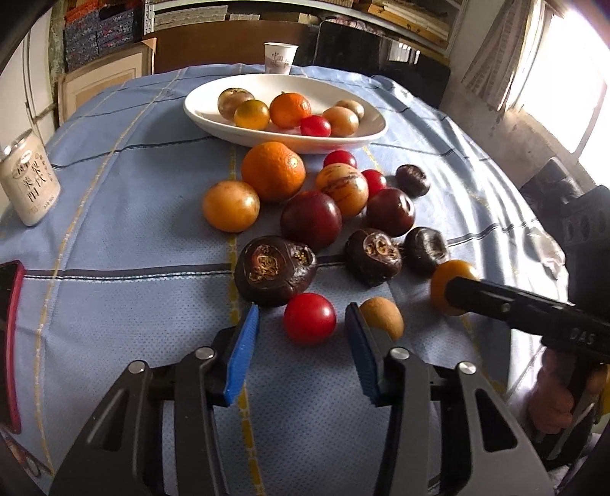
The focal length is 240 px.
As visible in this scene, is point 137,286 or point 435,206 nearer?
point 137,286

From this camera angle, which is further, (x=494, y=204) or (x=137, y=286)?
(x=494, y=204)

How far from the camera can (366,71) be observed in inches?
75.88

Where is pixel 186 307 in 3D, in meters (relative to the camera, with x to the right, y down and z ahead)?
(-0.067, 0.032, 0.122)

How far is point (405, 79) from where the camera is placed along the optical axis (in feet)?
3.50

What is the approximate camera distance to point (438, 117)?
1.464ft

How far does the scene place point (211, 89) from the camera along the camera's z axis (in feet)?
0.83

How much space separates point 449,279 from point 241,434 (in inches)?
5.71

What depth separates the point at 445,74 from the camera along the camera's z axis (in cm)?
101.5

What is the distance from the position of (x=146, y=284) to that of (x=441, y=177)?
0.35 m

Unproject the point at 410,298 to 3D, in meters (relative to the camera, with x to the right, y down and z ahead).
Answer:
(0.076, 0.033, 0.150)

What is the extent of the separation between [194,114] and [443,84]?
173.3 cm

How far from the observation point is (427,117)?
437mm

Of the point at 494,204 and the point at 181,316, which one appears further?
the point at 494,204

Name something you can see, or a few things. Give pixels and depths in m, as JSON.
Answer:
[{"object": "small red fruit", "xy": [310, 319], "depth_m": 0.108}, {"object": "table", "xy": [114, 305], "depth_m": 0.110}, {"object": "small tan fruit", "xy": [383, 318], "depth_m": 0.113}, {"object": "white dish", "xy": [229, 131], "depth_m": 0.176}]

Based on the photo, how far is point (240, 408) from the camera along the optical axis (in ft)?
0.31

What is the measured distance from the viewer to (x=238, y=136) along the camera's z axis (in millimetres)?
181

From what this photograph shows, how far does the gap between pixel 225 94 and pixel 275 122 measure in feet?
0.23
